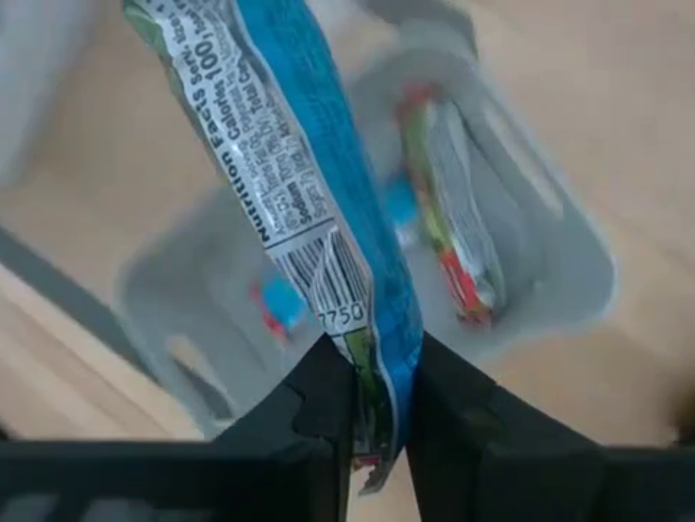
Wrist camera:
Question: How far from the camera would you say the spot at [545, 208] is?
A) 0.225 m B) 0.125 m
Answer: A

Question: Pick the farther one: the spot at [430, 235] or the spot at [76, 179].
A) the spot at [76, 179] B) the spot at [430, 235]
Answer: A

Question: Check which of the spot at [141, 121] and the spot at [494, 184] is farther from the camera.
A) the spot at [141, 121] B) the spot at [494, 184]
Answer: A

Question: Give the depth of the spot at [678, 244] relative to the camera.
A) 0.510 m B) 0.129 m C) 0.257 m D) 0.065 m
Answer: C

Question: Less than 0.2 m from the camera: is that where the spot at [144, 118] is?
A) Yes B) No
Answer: B

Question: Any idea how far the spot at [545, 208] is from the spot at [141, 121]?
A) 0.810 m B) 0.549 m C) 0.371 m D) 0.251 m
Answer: D

